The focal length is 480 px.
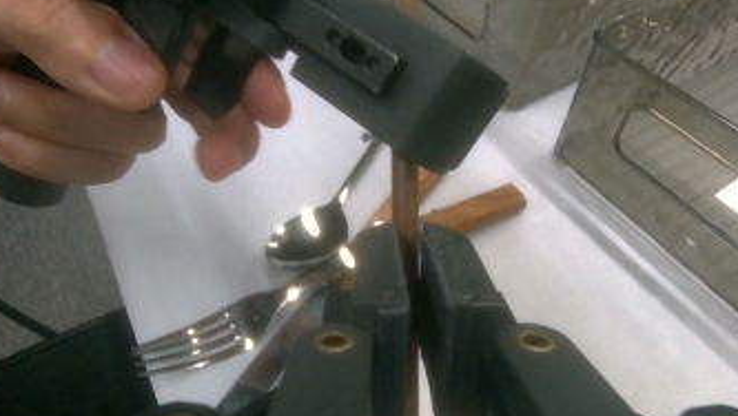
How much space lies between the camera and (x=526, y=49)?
0.274 metres

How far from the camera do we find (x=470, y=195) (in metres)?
0.268

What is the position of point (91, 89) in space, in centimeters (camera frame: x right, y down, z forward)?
(-7.2, -3.1, 12.5)

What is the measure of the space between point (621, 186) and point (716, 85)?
0.138m

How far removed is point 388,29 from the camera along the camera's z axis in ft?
0.328

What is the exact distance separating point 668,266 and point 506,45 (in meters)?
0.148

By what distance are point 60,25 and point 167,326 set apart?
14.3 centimetres

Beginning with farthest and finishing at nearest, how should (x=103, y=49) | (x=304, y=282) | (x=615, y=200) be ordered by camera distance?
(x=615, y=200), (x=304, y=282), (x=103, y=49)

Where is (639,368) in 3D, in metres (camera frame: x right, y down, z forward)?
(0.117, 0.070, 0.206)

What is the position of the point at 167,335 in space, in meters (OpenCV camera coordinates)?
(-0.092, 0.058, 0.216)

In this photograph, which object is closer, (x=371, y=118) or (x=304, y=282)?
(x=371, y=118)

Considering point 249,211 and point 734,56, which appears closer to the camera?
point 249,211

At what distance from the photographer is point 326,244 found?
0.773 feet

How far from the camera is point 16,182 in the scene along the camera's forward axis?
0.538 ft

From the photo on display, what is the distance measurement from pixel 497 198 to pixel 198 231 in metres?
0.158

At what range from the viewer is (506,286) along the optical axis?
23.2 cm

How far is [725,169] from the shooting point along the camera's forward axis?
0.196 m

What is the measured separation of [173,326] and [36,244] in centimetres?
105.4

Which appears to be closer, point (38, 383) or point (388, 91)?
point (388, 91)

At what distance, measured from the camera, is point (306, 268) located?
0.749ft

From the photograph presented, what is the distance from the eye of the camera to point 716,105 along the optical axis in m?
0.306

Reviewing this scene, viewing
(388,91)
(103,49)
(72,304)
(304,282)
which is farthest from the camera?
(72,304)

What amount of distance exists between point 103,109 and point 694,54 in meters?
0.328
